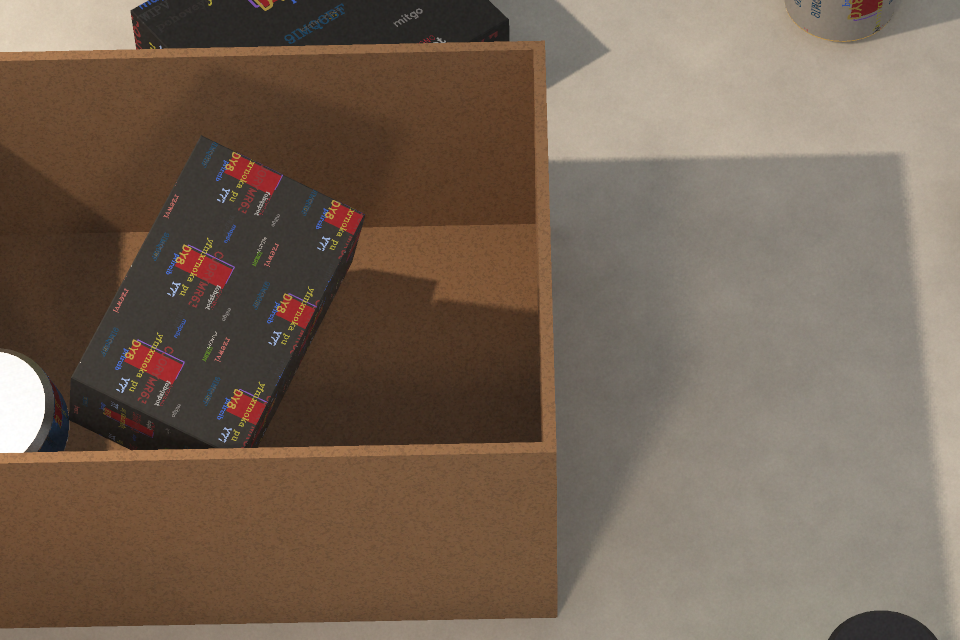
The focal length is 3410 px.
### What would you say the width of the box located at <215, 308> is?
0.11 m.

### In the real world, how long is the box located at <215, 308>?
0.17 m.

